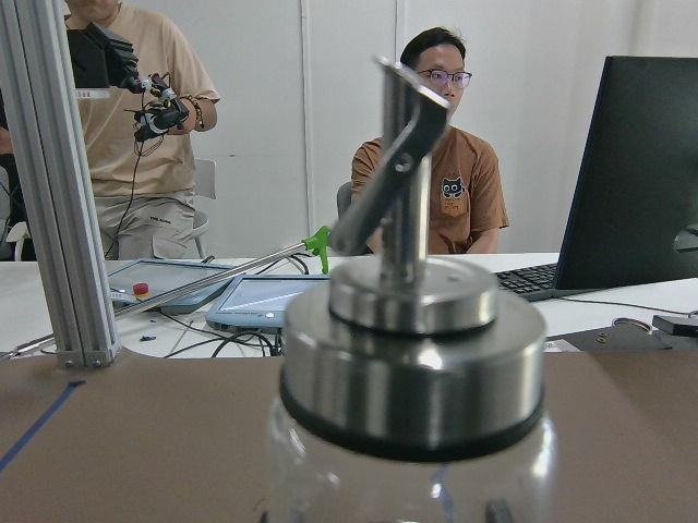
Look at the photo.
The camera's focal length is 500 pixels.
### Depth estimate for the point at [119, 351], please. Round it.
24 in.

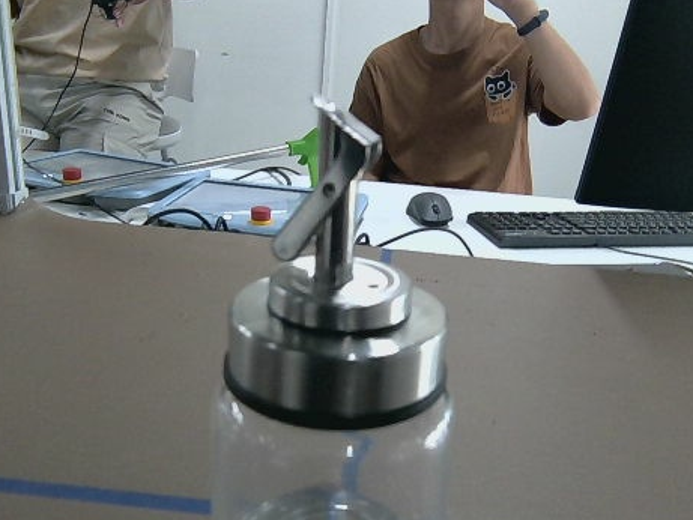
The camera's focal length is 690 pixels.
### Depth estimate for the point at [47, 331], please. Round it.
19 in.

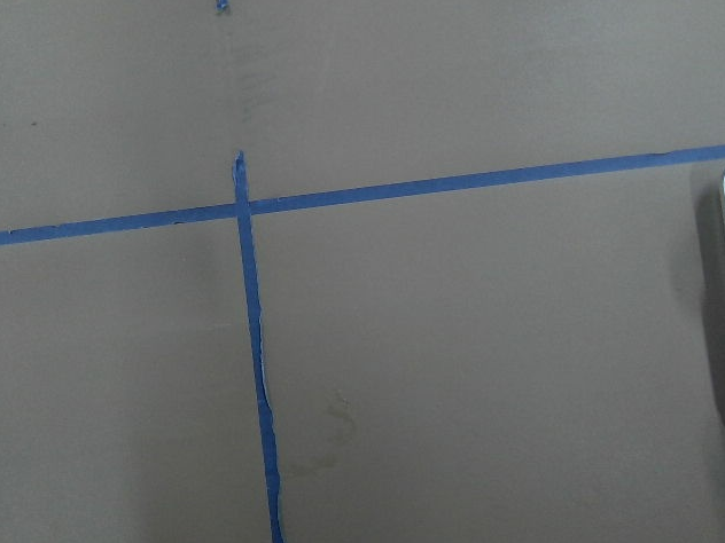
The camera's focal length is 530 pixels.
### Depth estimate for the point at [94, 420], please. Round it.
15 in.

